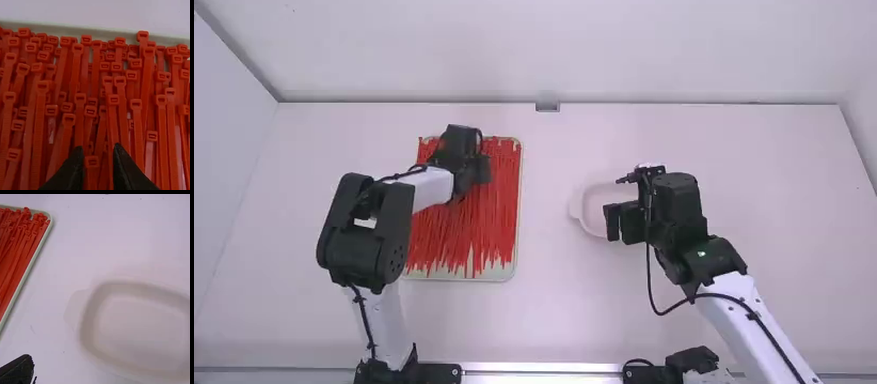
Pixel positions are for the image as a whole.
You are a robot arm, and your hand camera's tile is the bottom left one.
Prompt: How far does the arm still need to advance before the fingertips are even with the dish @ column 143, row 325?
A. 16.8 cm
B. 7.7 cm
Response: A.

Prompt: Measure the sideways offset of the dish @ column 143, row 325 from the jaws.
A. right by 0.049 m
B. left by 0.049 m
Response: A.

